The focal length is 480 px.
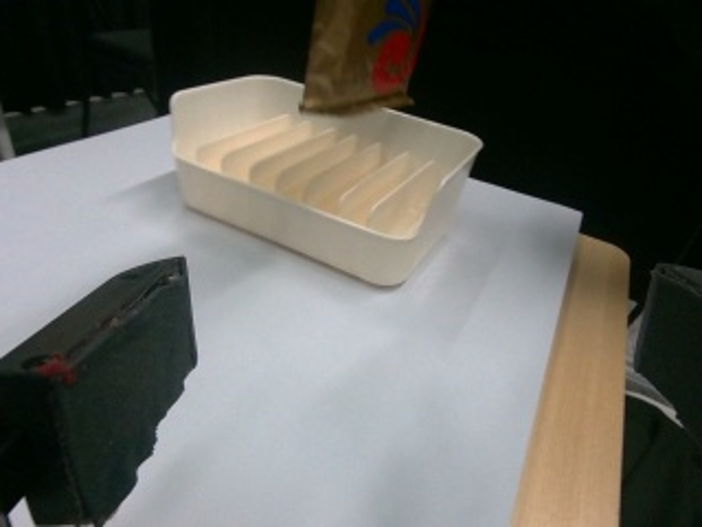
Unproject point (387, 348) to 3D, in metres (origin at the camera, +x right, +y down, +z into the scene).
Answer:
(0.024, 0.055, 0.309)

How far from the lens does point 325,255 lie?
1.198 ft

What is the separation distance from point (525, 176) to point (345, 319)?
1.395ft

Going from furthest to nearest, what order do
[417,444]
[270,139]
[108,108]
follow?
[108,108] → [270,139] → [417,444]

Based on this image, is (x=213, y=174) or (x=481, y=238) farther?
(x=481, y=238)

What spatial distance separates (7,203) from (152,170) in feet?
0.41

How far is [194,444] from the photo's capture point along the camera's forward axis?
23.8 cm

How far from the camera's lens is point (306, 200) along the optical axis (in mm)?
352

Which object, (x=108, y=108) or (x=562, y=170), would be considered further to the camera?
(x=108, y=108)

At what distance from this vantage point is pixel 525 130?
2.033ft

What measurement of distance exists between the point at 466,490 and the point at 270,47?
1221 millimetres

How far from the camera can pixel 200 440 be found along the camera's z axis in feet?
0.79

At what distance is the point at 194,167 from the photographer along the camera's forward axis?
0.38 m

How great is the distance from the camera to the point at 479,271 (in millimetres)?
398

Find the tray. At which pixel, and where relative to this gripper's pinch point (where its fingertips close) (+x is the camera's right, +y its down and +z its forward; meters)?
(345,220), offset (-0.018, -0.037, 0.220)

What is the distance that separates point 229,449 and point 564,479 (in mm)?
187

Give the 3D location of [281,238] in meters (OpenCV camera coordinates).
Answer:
(-0.054, -0.020, 0.378)

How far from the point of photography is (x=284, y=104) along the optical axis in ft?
1.55
